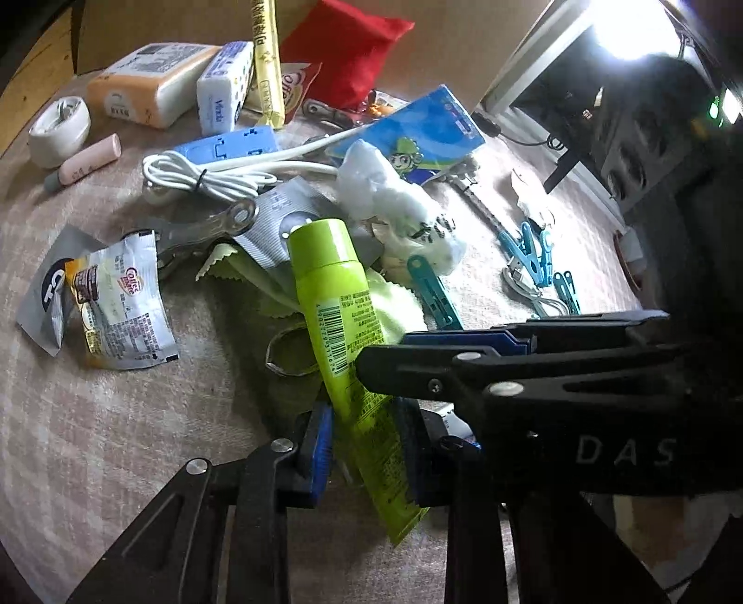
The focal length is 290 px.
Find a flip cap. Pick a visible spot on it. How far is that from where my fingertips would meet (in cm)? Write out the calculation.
Where the fingertips would meet: pixel (368, 385), depth ≈ 13.1 cm
Flip cap: pixel (322, 245), depth ≈ 10.6 cm
Forward = object depth − fingertip depth = 10.6 − 13.1 = -2.5 cm
Right of the fingertips ≈ -1.8 cm
Down from the fingertips ≈ -6.0 cm
Distance = √(forward² + right² + down²) = √((-2.5)² + (-1.8)² + (-6.0)²) = 6.7 cm
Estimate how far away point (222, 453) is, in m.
0.109
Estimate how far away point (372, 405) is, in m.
0.107
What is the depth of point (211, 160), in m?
0.140
